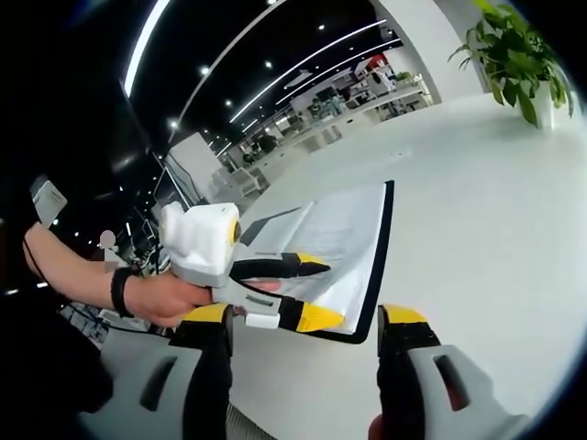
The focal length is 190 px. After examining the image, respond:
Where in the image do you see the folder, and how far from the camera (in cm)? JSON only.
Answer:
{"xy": [381, 248], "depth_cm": 24.5}

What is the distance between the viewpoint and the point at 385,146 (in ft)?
1.813

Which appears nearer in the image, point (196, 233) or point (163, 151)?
point (196, 233)

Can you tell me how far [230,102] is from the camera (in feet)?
13.171

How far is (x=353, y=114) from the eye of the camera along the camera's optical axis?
206.6 cm

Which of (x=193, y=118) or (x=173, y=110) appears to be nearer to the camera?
(x=173, y=110)

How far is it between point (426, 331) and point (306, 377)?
148mm

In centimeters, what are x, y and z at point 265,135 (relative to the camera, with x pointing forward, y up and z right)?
(477.4, 239.8, -94.7)

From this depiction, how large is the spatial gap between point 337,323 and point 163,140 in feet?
16.660

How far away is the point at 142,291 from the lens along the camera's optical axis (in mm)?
159

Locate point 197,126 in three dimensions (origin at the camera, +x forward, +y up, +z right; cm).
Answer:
(413.5, 257.6, -272.6)

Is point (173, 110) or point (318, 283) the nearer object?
point (318, 283)

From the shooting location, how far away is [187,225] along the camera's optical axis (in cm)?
14.5

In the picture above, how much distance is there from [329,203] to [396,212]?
17.0 centimetres

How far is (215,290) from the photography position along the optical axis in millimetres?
166

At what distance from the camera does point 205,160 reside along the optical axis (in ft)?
13.900

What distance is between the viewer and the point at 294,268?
0.803ft

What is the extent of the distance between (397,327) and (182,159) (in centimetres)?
501.7
